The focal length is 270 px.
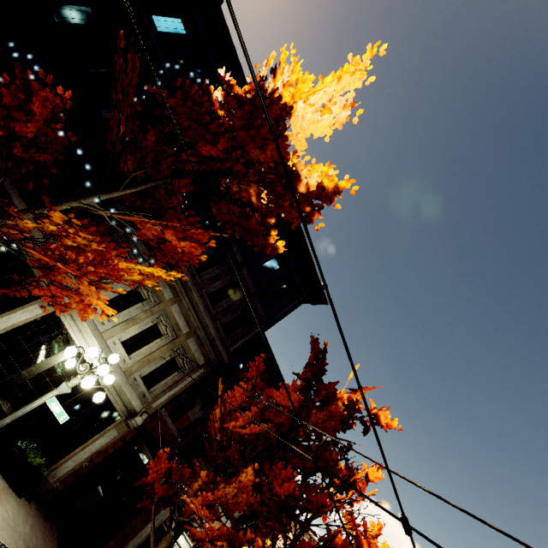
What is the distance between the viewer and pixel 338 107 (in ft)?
18.8

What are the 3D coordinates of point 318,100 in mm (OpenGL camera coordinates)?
(988, 3809, -6020)

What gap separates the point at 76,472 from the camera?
938 centimetres

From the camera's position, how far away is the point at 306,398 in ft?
30.5

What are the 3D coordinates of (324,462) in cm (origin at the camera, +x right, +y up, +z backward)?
(163, -603, -875)

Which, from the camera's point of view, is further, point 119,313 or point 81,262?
point 119,313

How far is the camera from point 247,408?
9.59 m

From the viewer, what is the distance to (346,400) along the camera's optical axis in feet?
29.5

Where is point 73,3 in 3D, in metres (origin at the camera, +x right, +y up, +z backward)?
(-7.20, 9.69, -9.83)

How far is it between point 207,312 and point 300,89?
9158 mm

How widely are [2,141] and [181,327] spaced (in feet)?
25.9

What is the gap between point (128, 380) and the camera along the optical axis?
9.96 m

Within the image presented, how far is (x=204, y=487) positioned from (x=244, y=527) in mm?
5691

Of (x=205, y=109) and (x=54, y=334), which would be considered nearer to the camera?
(x=205, y=109)

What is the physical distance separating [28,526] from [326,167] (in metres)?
12.9

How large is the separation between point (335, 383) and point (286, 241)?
7.50m

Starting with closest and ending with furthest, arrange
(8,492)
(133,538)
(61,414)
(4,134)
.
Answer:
(4,134) → (61,414) → (8,492) → (133,538)

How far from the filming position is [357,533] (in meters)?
11.1

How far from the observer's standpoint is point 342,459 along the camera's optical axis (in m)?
11.5

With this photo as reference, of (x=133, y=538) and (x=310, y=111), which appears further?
(x=133, y=538)

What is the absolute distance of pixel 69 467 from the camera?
8.98 m

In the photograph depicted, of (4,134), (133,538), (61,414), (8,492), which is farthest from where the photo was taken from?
(133,538)

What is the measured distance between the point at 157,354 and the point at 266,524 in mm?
8198
